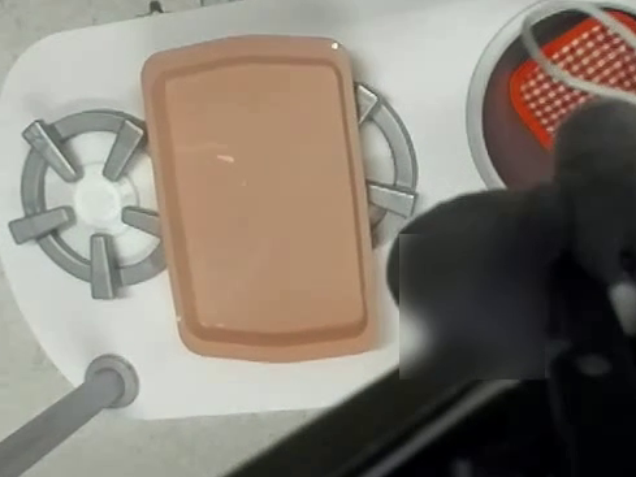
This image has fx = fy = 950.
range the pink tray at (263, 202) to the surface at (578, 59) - 235 mm.
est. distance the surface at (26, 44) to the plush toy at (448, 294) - Plush toy not found.
